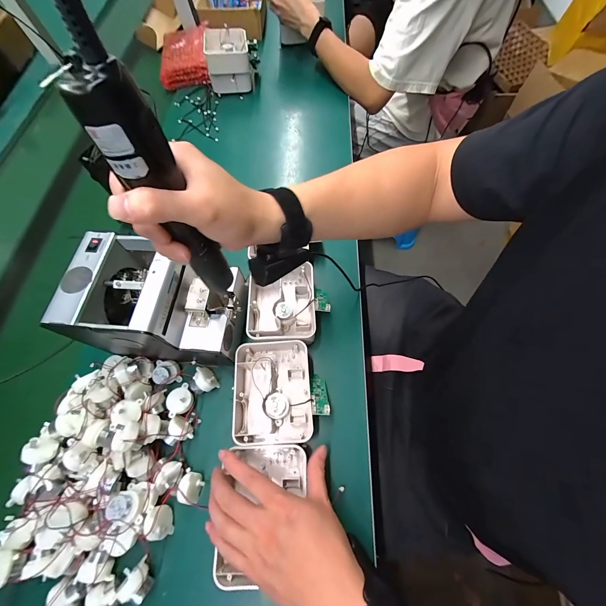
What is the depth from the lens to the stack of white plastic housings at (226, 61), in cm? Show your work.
Edges: (221, 28), (235, 94)
Physical size across the view: about 16.5 cm
Size in the image = sqrt((235 - 221)^2 + (94 - 28)^2) = 67 px
Focal length: about 280 px
Distance from the camera = focal length * physical size / size in the image = 280 * 16.5 / 67 = 69.0 cm
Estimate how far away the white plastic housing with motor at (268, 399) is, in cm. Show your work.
Edges: (272, 341), (272, 444)
Physical size across the view: about 14.4 cm
Size in the image = 444 - 341 = 103 px
Distance from the camera = focal length * physical size / size in the image = 280 * 14.4 / 103 = 39.1 cm
